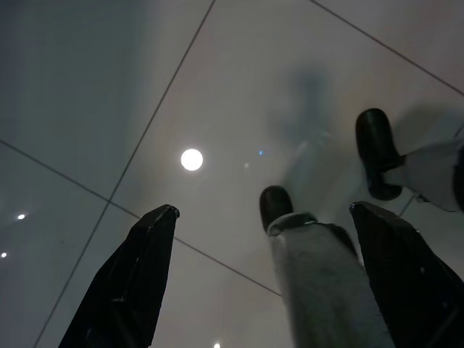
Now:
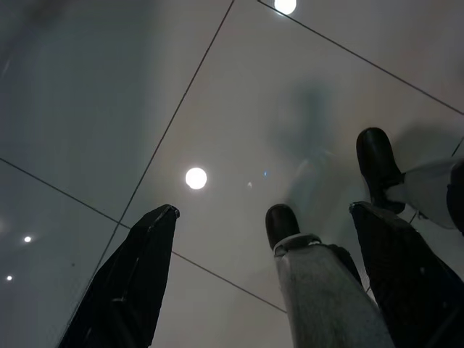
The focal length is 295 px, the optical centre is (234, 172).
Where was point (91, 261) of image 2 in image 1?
[82, 241]
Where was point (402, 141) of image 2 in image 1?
[404, 121]
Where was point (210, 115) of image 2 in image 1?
[205, 92]
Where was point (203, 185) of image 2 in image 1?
[199, 167]
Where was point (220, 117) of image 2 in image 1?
[215, 95]
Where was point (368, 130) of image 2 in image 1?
[368, 112]
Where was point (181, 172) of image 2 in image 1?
[176, 153]
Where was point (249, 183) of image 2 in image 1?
[246, 164]
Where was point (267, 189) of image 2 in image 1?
[262, 170]
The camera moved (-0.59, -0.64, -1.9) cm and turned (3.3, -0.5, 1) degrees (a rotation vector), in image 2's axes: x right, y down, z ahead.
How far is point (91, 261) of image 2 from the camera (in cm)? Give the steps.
Same point in image 1: (82, 241)
Lens distortion: small
Corrected for the turn = (82, 241) rotated by (-3.3, 0.5, -1) degrees = (84, 262)
Parallax in x = 84 − 91 = -7 px, too small to triangulate
Estimated depth ≈ 71.5 cm
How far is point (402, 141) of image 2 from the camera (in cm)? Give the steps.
Same point in image 1: (404, 121)
Lens distortion: small
Corrected for the turn = (404, 121) rotated by (-3.3, 0.5, -1) degrees = (405, 135)
Parallax in y = 135 − 141 = -6 px, too small to triangulate
Estimated depth ≈ 65.8 cm
